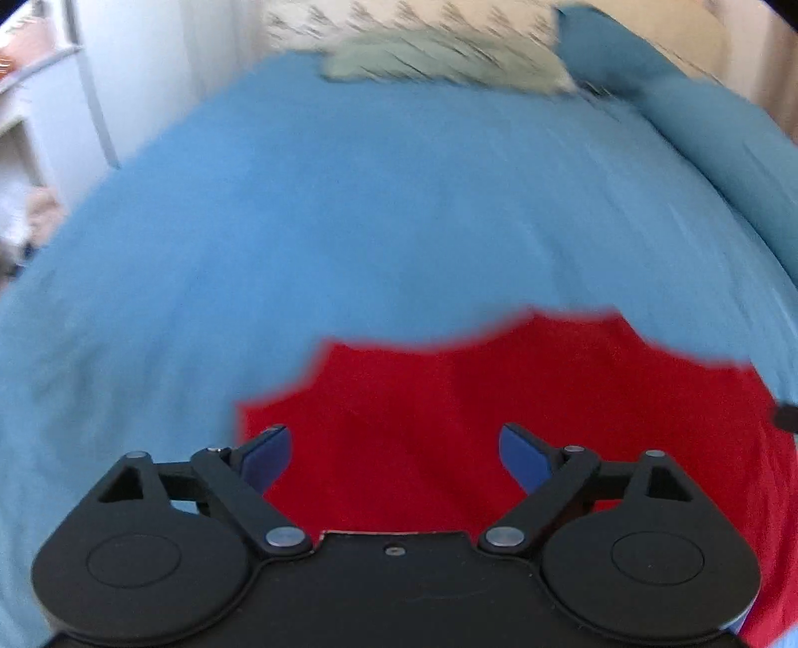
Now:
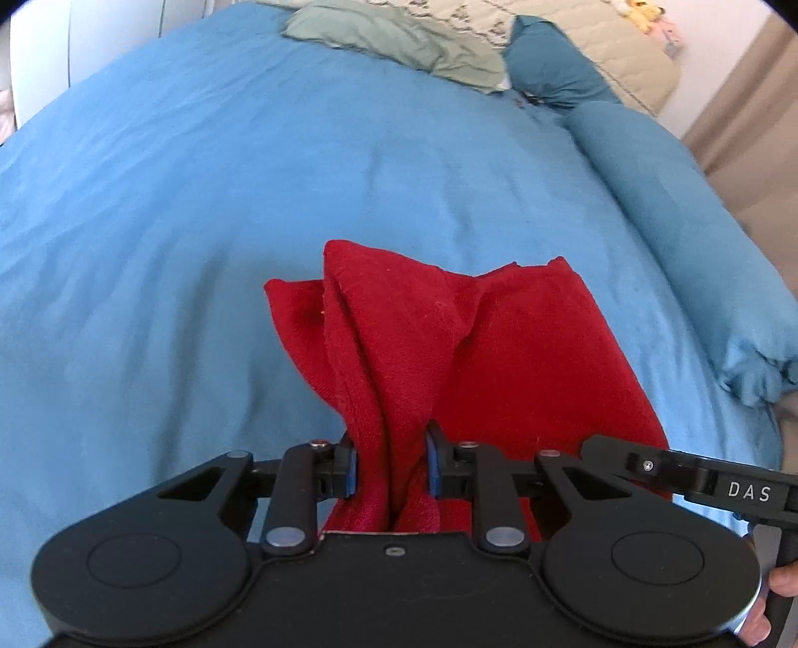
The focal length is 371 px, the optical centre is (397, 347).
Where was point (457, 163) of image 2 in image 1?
[538, 180]
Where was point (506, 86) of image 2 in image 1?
[569, 83]
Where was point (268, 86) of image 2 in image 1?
[313, 135]
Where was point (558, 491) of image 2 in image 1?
on the gripper
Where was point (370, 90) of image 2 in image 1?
[426, 117]
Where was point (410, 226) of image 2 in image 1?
[493, 270]
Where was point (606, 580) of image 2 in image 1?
on the gripper
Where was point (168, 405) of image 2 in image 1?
hidden
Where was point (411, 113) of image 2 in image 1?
[476, 133]
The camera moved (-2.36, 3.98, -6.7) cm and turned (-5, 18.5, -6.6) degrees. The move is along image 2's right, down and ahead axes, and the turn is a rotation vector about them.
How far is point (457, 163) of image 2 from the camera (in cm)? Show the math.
Same point in image 1: (538, 180)
Lens distortion: too large to triangulate
Depth: about 50.9 cm
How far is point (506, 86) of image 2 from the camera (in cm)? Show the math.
Same point in image 1: (569, 83)
Lens distortion: too large to triangulate
Depth: about 84.0 cm
